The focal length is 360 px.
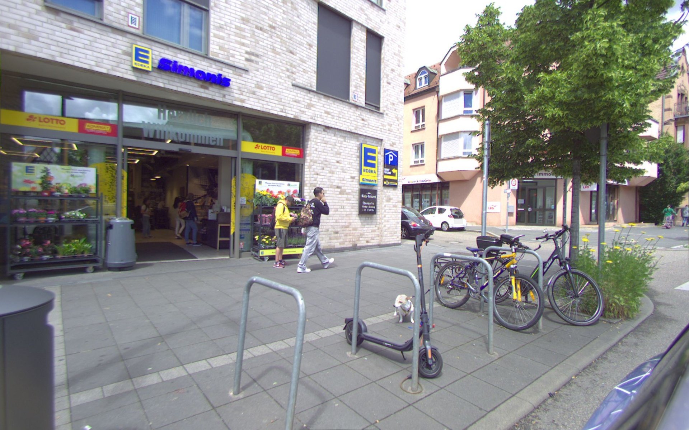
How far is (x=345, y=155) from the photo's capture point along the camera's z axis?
10939 mm

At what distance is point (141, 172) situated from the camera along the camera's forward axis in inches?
824

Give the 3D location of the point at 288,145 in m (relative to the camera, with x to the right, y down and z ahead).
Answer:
(-1.43, -1.75, 9.92)

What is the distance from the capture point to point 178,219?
11574 millimetres

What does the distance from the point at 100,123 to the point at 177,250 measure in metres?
3.95

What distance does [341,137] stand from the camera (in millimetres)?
10798

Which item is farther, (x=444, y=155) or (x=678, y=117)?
(x=678, y=117)

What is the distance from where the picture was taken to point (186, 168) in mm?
16301

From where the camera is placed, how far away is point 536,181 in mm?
25265

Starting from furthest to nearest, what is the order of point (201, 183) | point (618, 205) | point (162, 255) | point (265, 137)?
point (618, 205)
point (201, 183)
point (265, 137)
point (162, 255)

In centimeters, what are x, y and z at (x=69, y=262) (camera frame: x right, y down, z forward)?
(-537, 98, 706)

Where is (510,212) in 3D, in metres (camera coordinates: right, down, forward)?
(10.81, 0.09, 22.54)

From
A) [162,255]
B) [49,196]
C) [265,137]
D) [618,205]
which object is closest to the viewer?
[49,196]

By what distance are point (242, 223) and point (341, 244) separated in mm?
3182

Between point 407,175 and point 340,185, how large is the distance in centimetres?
1903

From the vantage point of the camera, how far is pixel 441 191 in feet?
88.8

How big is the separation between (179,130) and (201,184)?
841 centimetres

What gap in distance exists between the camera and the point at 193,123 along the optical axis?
28.5ft

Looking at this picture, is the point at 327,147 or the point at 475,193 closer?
the point at 327,147

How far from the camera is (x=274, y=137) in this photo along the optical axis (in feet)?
38.8

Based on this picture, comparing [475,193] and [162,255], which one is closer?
[162,255]

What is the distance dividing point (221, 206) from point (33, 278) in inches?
205

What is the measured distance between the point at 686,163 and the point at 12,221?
1455 inches
